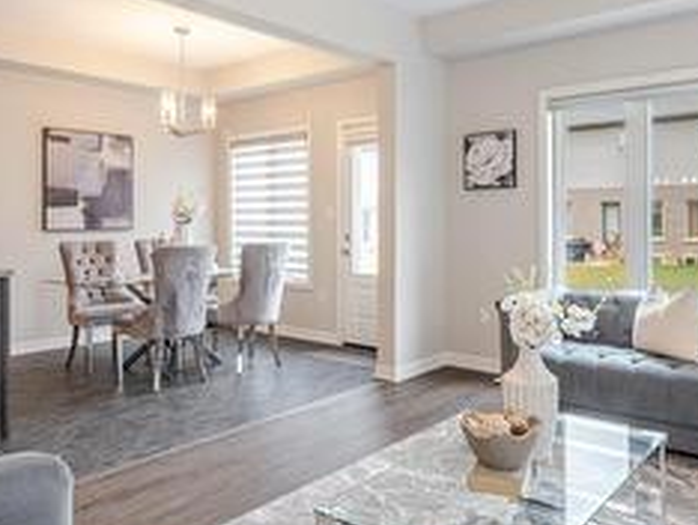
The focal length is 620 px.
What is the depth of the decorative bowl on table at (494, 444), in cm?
206.4
